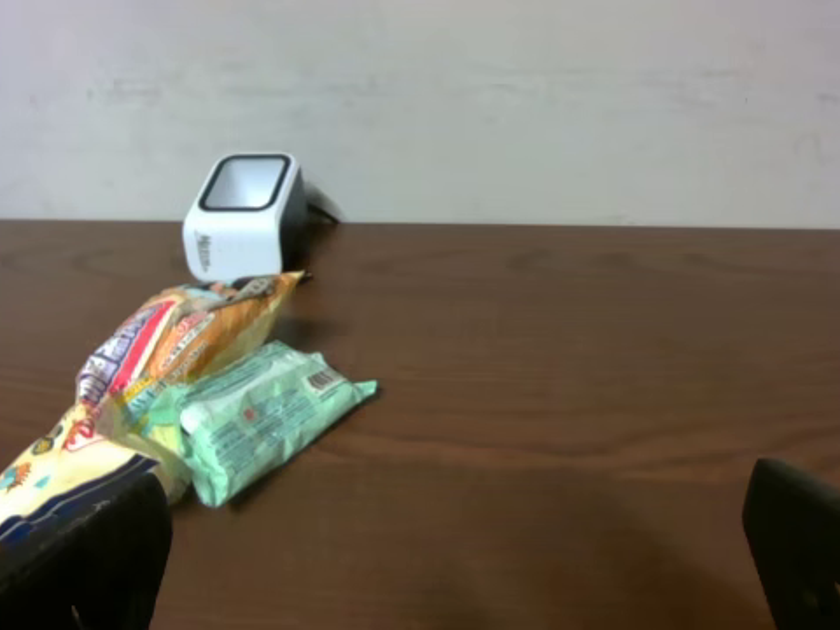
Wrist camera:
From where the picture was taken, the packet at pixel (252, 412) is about 31.2 cm away.
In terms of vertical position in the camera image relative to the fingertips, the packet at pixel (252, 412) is further up.
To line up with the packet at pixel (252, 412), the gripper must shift left.
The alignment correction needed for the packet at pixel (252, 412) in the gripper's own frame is 10.7 cm left and 10.8 cm down.
